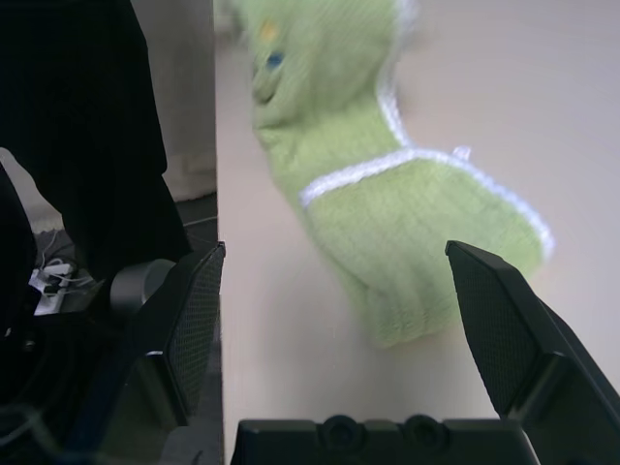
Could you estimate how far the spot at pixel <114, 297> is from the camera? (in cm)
Somewhere near 41.9 centimetres.
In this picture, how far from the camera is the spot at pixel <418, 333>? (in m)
The camera is 0.206 metres from the spot at pixel <418, 333>.
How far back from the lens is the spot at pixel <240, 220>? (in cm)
30.2 centimetres.
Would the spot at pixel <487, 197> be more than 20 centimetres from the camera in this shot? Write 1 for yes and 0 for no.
1
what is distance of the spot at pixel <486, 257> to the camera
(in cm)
Around 11.0 centimetres.
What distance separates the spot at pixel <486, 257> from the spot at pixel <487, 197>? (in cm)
roughly 16.1 centimetres
